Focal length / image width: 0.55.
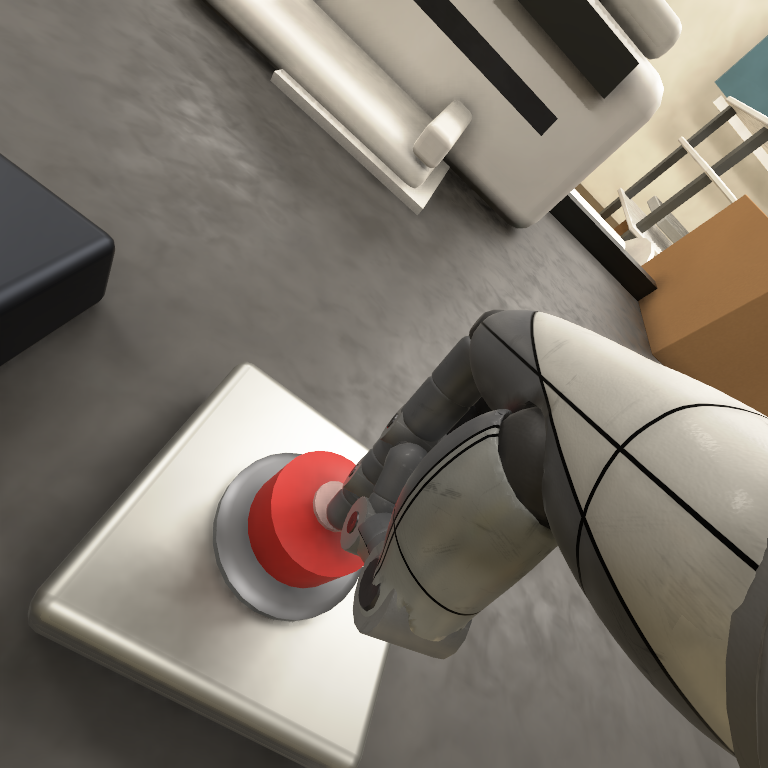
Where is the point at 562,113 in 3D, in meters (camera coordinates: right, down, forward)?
(0.259, -0.393, 0.631)

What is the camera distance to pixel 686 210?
5.416 meters

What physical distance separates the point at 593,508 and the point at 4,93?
1.424 feet

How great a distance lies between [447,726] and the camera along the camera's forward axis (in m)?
0.261

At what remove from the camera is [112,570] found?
16.7 centimetres

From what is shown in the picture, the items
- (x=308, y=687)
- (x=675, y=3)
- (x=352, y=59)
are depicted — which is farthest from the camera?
(x=675, y=3)

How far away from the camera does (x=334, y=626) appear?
8.10 inches

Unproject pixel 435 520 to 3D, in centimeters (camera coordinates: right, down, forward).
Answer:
(1.0, 2.8, 8.8)

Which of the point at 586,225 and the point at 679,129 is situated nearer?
the point at 586,225

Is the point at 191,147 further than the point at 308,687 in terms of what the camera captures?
Yes

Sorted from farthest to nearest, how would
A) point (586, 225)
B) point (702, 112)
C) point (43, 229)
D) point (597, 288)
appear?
point (702, 112), point (586, 225), point (597, 288), point (43, 229)

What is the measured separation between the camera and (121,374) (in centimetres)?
25.1

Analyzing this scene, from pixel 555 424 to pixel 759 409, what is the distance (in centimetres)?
114.0

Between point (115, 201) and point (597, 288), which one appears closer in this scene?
point (115, 201)

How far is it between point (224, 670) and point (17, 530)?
11.1 centimetres

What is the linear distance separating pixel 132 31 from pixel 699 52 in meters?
6.207

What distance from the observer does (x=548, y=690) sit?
318mm

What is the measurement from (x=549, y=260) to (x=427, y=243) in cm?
37.2

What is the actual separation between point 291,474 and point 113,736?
0.415 ft

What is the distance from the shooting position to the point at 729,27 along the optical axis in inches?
170.21

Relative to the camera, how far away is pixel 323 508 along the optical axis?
184 mm

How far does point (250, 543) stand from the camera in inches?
7.53

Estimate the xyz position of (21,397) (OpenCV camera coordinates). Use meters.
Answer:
(-0.181, 0.007, 0.217)
